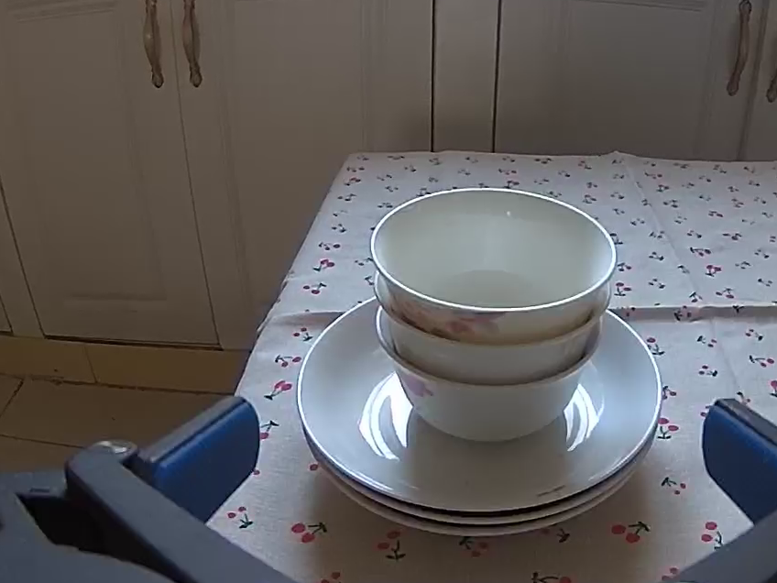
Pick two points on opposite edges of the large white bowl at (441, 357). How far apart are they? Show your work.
Real size ≈ 9.0 cm
Edges: (388, 338), (592, 352)
Size in the image = √((592 - 388)² + (352 - 338)²) = 204 px
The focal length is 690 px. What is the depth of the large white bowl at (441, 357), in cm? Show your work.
Depth = focal length · real size / size in the image = 690 · 9.0 / 204 = 30.4 cm
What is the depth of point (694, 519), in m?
0.30
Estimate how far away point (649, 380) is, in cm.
32.9
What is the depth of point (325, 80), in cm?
90.7
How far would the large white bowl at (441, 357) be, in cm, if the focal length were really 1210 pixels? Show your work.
Depth = focal length · real size / size in the image = 1210 · 9.0 / 204 = 53.4 cm
